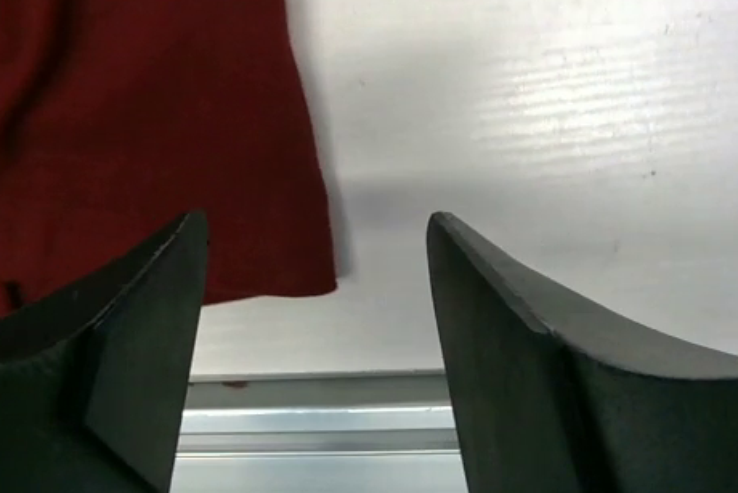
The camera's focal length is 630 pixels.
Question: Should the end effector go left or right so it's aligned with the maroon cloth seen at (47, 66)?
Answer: Pretty sure it's left.

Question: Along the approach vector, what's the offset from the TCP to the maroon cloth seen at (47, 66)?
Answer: The maroon cloth seen at (47, 66) is 5.7 cm ahead.

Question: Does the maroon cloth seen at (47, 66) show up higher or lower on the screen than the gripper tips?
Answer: In the frame, the maroon cloth seen at (47, 66) appears higher than the gripper tips.

